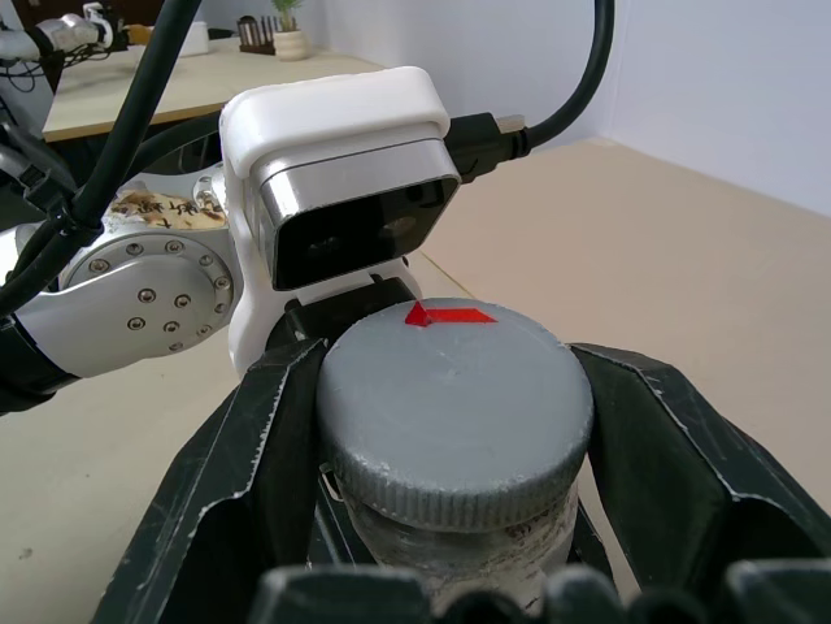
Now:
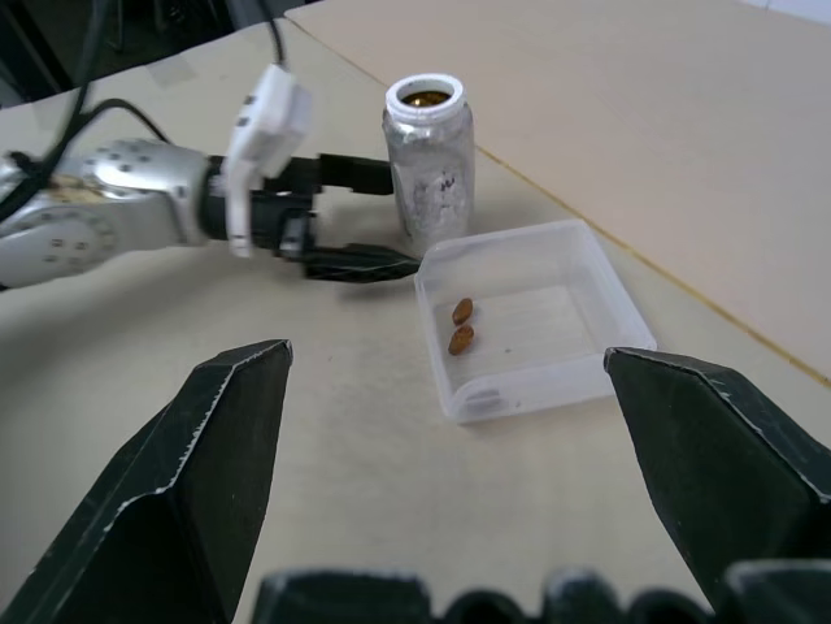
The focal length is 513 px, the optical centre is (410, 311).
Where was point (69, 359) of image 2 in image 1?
out of view
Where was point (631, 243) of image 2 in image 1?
out of view
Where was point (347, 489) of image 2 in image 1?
out of view
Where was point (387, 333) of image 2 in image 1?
out of view
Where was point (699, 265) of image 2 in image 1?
out of view
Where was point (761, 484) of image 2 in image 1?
on the gripper
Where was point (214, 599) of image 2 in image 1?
on the gripper
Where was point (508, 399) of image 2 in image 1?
out of view
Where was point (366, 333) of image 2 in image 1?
out of view
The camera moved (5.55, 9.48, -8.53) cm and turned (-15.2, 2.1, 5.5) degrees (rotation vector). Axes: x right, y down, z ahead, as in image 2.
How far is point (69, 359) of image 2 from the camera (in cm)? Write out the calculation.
In image 1: out of view, so can't triangulate
Depth ≈ 32.1 cm
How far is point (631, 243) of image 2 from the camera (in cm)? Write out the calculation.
In image 1: out of view, so can't triangulate
Depth ≈ 33.8 cm
